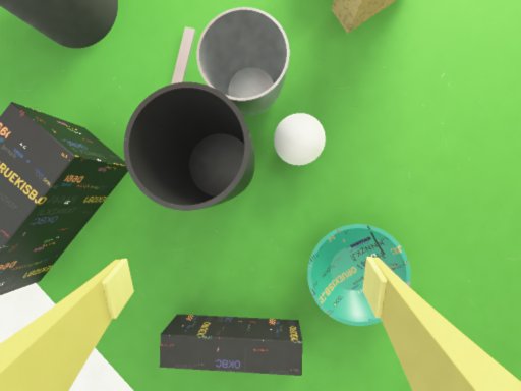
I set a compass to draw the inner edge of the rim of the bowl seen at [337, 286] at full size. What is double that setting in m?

0.077 m

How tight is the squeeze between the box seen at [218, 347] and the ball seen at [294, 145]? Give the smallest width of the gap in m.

0.140 m

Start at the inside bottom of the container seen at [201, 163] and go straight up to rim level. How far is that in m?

0.099 m

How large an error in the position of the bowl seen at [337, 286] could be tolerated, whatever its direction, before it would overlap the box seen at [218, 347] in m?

0.026 m

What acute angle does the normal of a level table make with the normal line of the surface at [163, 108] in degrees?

89 deg

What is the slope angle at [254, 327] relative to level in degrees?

90 deg

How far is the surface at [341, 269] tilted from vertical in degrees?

90 deg

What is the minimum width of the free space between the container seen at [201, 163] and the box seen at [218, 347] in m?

0.105 m

